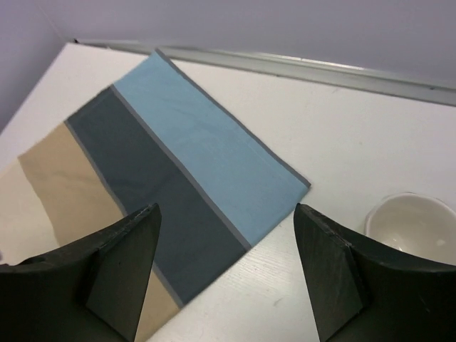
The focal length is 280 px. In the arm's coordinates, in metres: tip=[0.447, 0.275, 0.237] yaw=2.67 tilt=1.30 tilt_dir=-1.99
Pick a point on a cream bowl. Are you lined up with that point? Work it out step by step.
Cream bowl: at (412, 224)
Spot straight below the gripper: (263, 263)
Offset right in the image ≈ 0.143 m
Offset up in the image ≈ 0.019 m
Image right, in the arm's axes = (cos(yaw), sin(yaw)) = (cos(2.67), sin(2.67)) = (-0.891, 0.454)
Image up, in the arm's axes = (-sin(yaw), cos(yaw)) = (-0.454, -0.891)
Move = offset right × image right + offset up × image up = 0.143 × (-0.891, 0.454) + 0.019 × (-0.454, -0.891) = (-0.136, 0.048) m
Goal = tip + move = (0.447, 0.275) + (-0.136, 0.048) = (0.311, 0.323) m
Distance to move = √((-0.136)² + 0.048²) = 0.144 m
Lined up (within 0.02 m)? 0.144 ≥ 0.02, so no
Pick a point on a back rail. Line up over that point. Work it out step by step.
Back rail: at (299, 68)
Spot straight below the gripper: (263, 263)
Offset right in the image ≈ 0.078 m
Offset up in the image ≈ 0.318 m
Image right, in the arm's axes = (cos(yaw), sin(yaw)) = (cos(2.67), sin(2.67)) = (-0.891, 0.454)
Image up, in the arm's axes = (-sin(yaw), cos(yaw)) = (-0.454, -0.891)
Move = offset right × image right + offset up × image up = 0.078 × (-0.891, 0.454) + 0.318 × (-0.454, -0.891) = (-0.214, -0.248) m
Goal = tip + move = (0.447, 0.275) + (-0.214, -0.248) = (0.233, 0.027) m
Distance to move = √((-0.214)² + (-0.248)²) = 0.328 m
Lined up before the move (within 0.02 m)? 0.328 ≥ 0.02, so no
